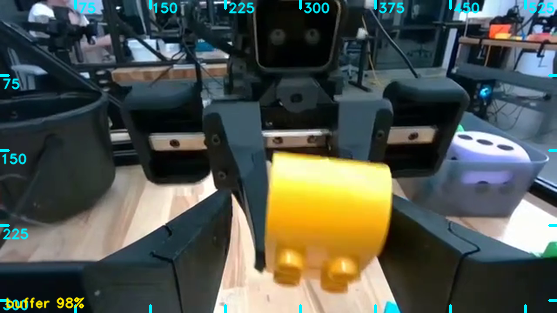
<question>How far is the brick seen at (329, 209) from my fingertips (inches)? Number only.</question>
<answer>1.3</answer>
